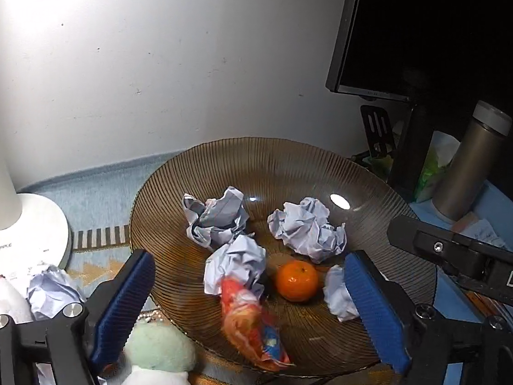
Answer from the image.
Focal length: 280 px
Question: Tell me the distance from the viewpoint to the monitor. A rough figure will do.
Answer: Approx. 0.23 metres.

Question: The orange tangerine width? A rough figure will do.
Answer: Approx. 0.04 metres.

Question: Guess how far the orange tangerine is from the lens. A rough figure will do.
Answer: Approx. 0.23 metres.

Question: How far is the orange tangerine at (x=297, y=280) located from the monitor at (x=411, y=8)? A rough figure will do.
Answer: Approx. 0.30 metres.

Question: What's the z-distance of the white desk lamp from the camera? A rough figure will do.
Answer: Approx. 0.21 metres.

